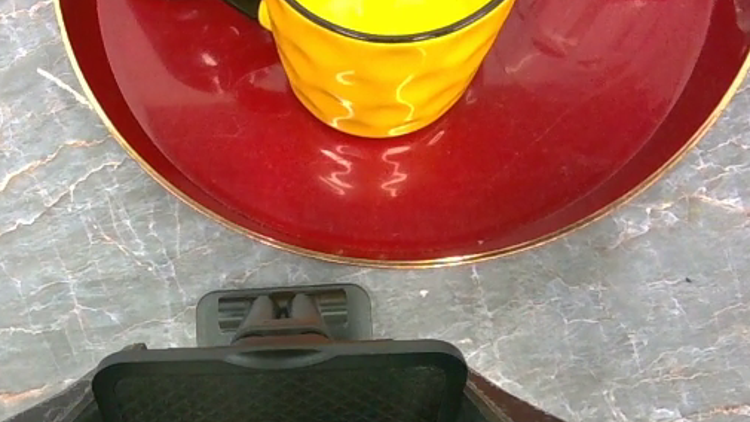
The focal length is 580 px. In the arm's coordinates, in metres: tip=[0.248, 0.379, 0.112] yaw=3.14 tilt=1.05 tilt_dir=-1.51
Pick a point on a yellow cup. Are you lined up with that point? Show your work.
Yellow cup: pixel (382, 14)
Spot straight below the gripper: (285, 363)
Gap right in the picture ≈ 0.033 m
Gap up in the picture ≈ 0.150 m
Picture right, in the arm's axes = (cos(yaw), sin(yaw)) = (cos(3.14), sin(3.14)) = (-1.000, 0.002)
Picture up, in the arm's axes = (-sin(yaw), cos(yaw)) = (-0.002, -1.000)
Move = gap right × picture right + gap up × picture up = 0.033 × (-1.000, 0.002) + 0.150 × (-0.002, -1.000) = (-0.033, -0.150) m
Target = tip + move = (0.248, 0.379) + (-0.033, -0.150) = (0.215, 0.229) m
Distance to move = √((-0.033)² + (-0.150)²) = 0.154 m
Lined up (within 0.02 m)? 0.154 ≥ 0.02, so no
